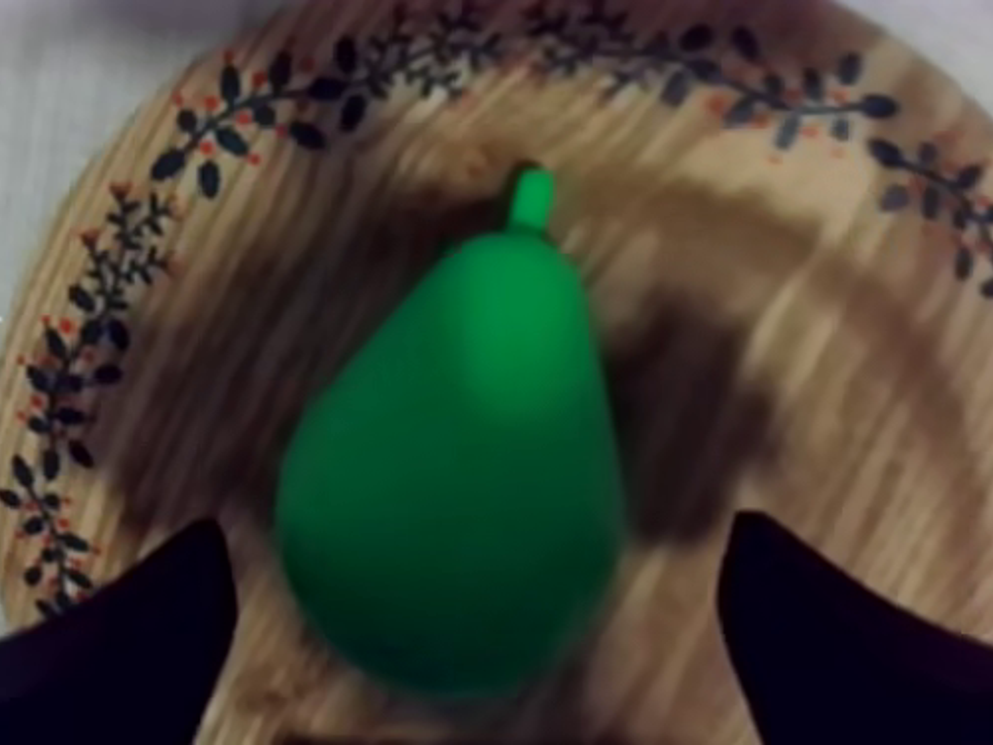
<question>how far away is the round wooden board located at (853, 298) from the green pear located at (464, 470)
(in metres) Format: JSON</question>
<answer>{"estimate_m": 0.09}</answer>
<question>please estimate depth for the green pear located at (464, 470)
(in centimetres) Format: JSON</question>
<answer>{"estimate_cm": 12}</answer>
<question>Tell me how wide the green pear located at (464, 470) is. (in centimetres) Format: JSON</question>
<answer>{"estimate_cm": 7}</answer>
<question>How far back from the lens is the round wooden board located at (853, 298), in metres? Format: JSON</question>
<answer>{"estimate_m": 0.15}</answer>
